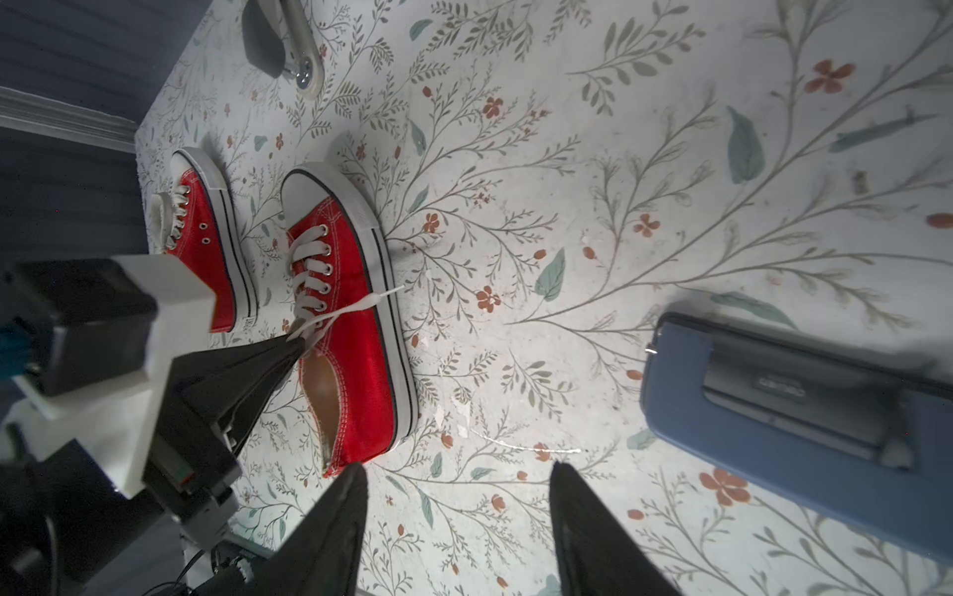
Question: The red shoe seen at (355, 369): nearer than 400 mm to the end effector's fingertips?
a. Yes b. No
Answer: a

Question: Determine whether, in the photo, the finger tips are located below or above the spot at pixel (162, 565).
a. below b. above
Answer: b

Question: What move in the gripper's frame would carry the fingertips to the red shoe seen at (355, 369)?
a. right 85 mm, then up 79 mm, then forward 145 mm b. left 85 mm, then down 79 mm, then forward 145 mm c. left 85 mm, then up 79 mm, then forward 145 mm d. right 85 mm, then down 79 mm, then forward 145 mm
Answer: b

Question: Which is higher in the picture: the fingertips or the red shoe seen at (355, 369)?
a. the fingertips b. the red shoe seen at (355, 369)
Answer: b

